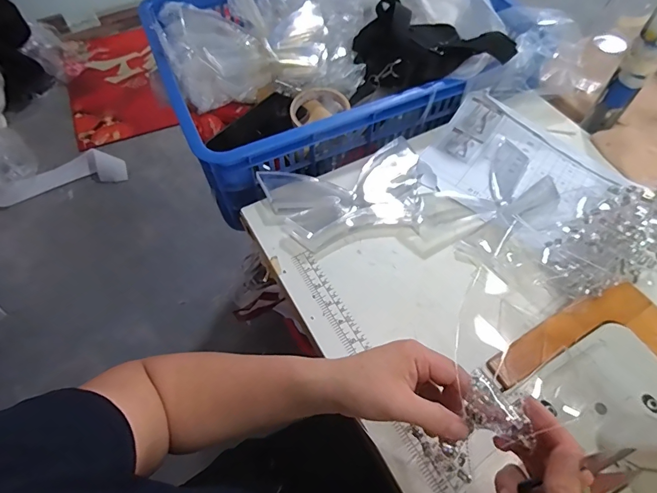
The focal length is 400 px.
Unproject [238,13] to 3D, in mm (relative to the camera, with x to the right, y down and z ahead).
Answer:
(-150, -388, 672)

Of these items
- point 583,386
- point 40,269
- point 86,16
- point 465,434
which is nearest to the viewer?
point 465,434

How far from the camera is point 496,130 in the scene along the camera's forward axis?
60.9 centimetres

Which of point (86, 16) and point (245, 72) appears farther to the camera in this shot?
point (86, 16)

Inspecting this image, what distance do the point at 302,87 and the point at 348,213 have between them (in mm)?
221

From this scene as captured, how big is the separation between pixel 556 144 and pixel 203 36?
1.778 feet

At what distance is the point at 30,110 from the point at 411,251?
1722 millimetres

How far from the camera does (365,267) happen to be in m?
0.49

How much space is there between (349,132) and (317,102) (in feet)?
0.26

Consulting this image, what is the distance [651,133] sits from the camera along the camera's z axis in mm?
631

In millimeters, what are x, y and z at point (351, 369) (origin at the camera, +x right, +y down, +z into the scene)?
(19, 98, 321)

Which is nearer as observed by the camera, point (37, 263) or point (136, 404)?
point (136, 404)

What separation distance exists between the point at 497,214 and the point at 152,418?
17.77 inches

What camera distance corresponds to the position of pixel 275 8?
0.71 meters

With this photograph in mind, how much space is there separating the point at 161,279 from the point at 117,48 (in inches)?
45.02

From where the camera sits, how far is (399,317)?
45.4 centimetres

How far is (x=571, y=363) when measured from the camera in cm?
41.4

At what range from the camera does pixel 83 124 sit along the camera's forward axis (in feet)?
5.08

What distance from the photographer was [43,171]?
4.641 feet

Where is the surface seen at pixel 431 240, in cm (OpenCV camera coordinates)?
(13.0, -0.8, 50.8)

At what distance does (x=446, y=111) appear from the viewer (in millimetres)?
651

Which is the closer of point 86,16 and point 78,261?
point 78,261

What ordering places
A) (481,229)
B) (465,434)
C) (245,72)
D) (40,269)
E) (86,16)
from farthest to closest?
(86,16) > (40,269) > (245,72) > (481,229) > (465,434)
